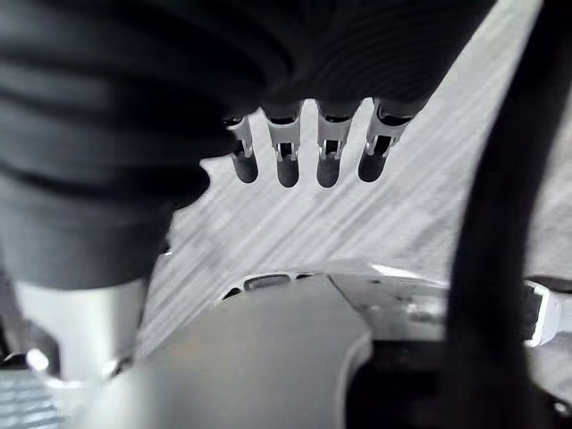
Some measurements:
Is the surface at (385, 77) more in the foreground than the surface at (376, 121)? Answer: yes
distance the surface at (374, 208) and the surface at (278, 361)
I need it in millimeters. Answer: roughly 803 millimetres
Is the surface at (462, 63) less than 1000 millimetres from the camera? Answer: yes
